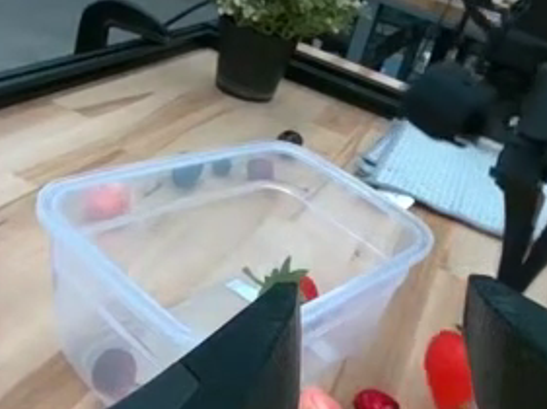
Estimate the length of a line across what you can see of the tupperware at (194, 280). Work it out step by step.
Real size ≈ 18.3 cm
Edges: (54, 304), (432, 242)
Size in pixels = √((432 − 54)² + (304 − 242)²) = 383 px
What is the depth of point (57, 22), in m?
3.22
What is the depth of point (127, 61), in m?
0.64
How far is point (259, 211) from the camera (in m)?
0.39
